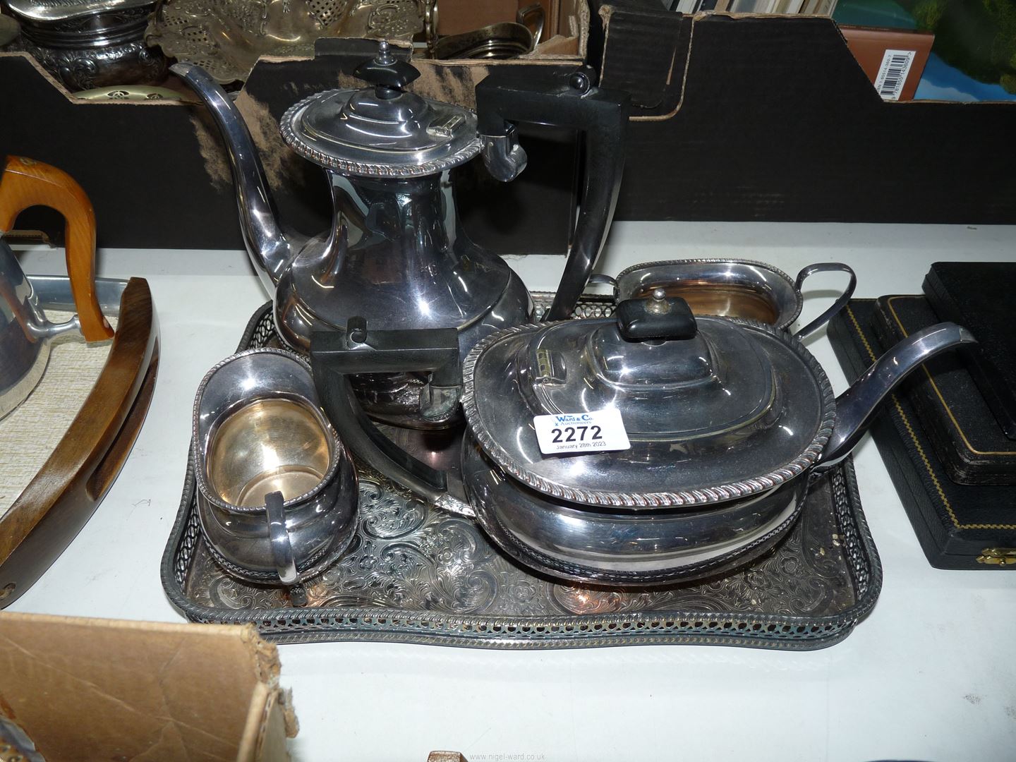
Q1. I'm wondering whether the silver coffee pot is less wide than 0.4 metres.
A1. Yes

Q2. How long is the silver plated tray @ 522,605 in actual size? Use a full sentence.
A2. Based on the photo, the length of the silver plated tray @ 522,605 is estimated at 0.401 metres.

Q3. For the log: distance between the silver plated tray @ 522,605 and the silver coffee pot @ 408,207? Use a full sentence.
A3. A string stretched from the silver plated tray @ 522,605 to the silver coffee pot @ 408,207 would measure 0.230 metres.

Q4. What's the depth of the silver plated tray @ 522,605 in this frame? Use a full sentence.
A4. Relative to the camera, the silver plated tray @ 522,605 sits at a depth of 0.598 metres.

